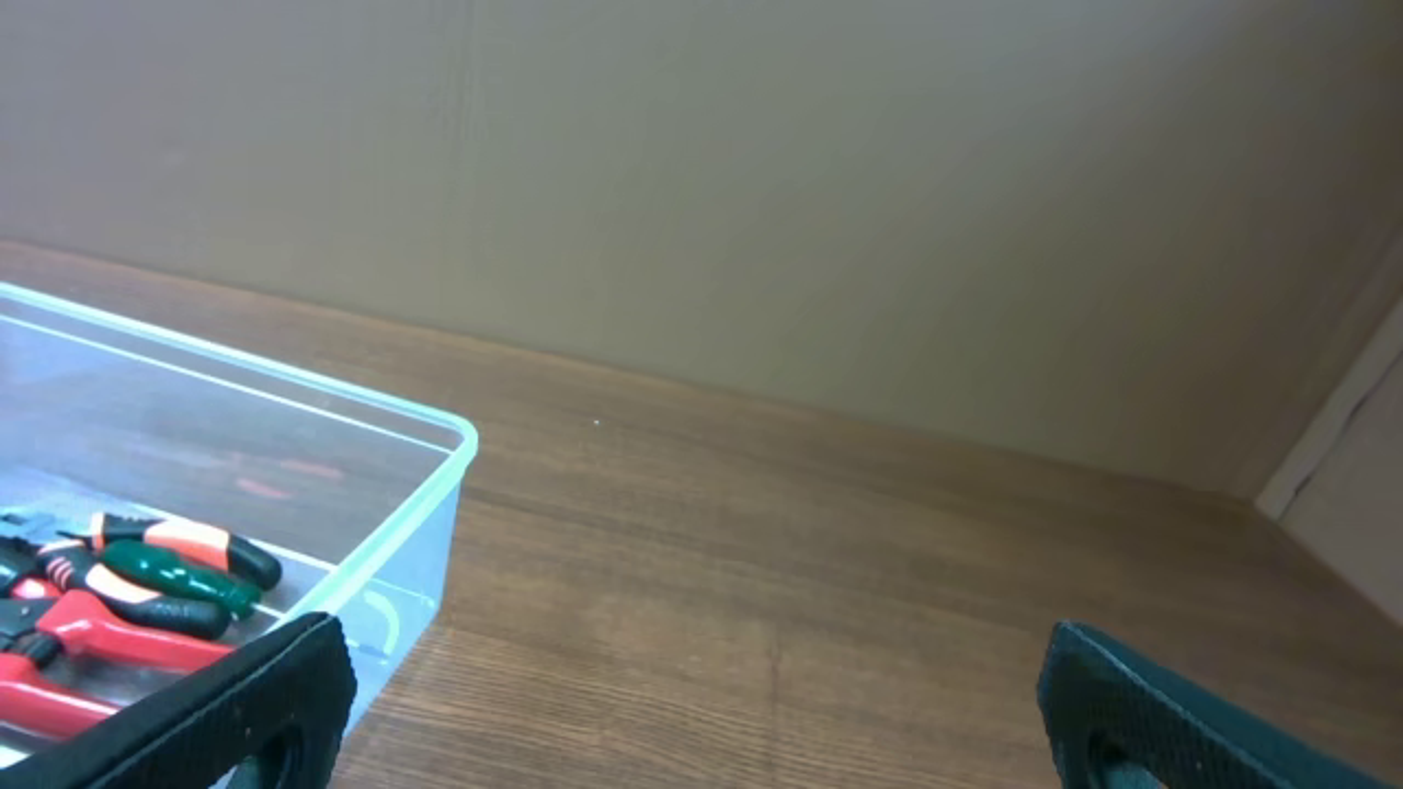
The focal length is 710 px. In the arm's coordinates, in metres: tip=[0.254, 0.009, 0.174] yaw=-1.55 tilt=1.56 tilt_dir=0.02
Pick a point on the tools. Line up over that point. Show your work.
Tools: pixel (132, 592)
Where the gripper would land: below the picture
Offset right in the picture ≈ -0.200 m
Offset up in the picture ≈ 0.151 m
Picture right, in the arm's axes = (cos(yaw), sin(yaw)) = (cos(-1.55), sin(-1.55)) = (0.021, -1.000)
Picture up, in the arm's axes = (-sin(yaw), cos(yaw)) = (1.000, 0.021)
Move = offset right × picture right + offset up × picture up = -0.200 × (0.021, -1.000) + 0.151 × (1.000, 0.021) = (0.147, 0.203) m
New position = tip + move = (0.254, 0.009) + (0.147, 0.203) = (0.401, 0.212) m
Length of the move = √(0.147² + 0.203²) = 0.251 m
Already lined up (within 0.02 m)? 0.251 ≥ 0.02, so no
